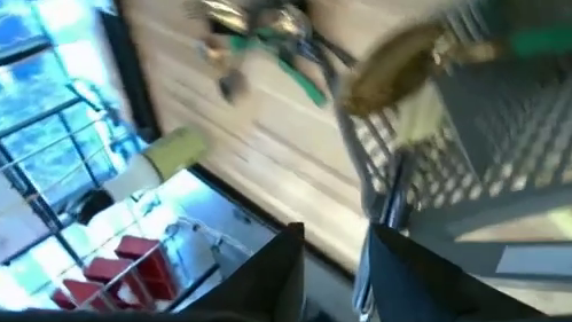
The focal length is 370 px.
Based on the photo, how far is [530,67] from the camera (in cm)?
25.5

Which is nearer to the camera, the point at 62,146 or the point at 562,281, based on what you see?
the point at 562,281

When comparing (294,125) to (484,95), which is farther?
(294,125)

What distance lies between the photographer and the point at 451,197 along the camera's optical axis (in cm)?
19.7

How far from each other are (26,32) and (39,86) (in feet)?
1.425

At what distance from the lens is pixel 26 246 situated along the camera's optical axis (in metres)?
3.473

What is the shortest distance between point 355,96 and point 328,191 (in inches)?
15.04

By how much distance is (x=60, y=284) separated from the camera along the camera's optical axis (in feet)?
12.060

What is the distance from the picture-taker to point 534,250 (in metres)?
0.130

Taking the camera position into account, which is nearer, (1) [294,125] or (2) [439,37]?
(2) [439,37]

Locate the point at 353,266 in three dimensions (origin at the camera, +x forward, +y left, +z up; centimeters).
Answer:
(59.7, -11.1, -17.3)

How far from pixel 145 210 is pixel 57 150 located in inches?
42.88

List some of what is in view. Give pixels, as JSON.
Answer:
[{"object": "slim shiny utensil", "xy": [363, 287]}]

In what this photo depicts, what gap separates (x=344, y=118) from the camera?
0.791ft

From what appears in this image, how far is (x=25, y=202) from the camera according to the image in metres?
3.371

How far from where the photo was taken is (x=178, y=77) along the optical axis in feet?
2.194

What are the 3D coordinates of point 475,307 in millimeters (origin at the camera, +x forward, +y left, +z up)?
(58, -31, -24)

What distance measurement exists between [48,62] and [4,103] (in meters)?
0.487
